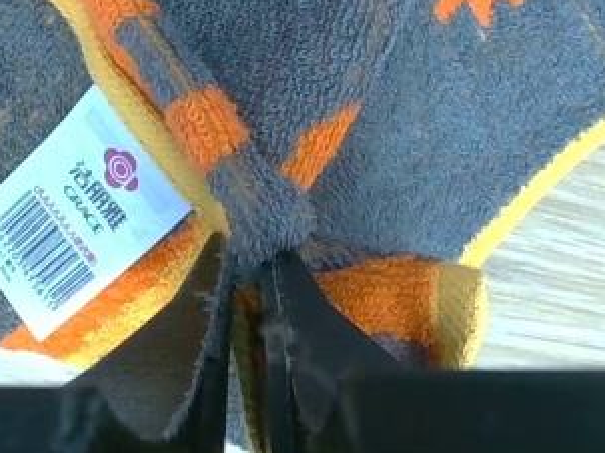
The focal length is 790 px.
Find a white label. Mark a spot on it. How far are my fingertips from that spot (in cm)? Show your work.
Where the fingertips would meet: at (252, 255), depth ≈ 14.9 cm
White label: at (79, 213), depth ≈ 16.8 cm
Ahead = object depth - fingertip depth = 16.8 - 14.9 = 1.9 cm
Right of the fingertips ≈ -3.8 cm
Down from the fingertips ≈ -0.7 cm
Total distance = sqrt(ahead^2 + right^2 + down^2) = sqrt(1.9^2 + (-3.8)^2 + (-0.7)^2) = 4.3 cm
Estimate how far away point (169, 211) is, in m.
0.166
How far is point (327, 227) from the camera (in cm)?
18.4
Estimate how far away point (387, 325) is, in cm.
15.2
